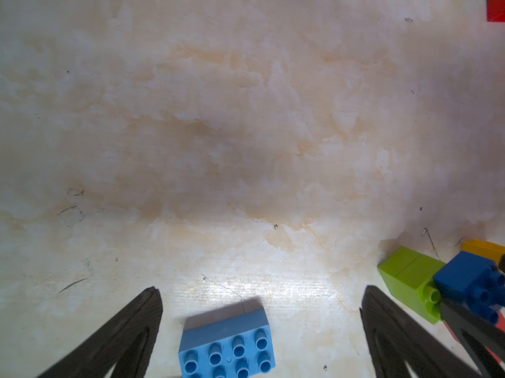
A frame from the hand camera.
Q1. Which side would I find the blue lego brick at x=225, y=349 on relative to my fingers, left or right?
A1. Left

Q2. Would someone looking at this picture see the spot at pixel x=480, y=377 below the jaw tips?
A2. Yes

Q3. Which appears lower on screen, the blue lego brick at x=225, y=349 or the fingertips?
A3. The blue lego brick at x=225, y=349

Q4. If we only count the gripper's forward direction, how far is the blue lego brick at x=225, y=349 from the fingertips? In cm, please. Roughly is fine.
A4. Approx. 2 centimetres

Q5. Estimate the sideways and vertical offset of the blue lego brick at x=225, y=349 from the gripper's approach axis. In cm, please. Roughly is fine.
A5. 2 centimetres to the left and 8 centimetres down

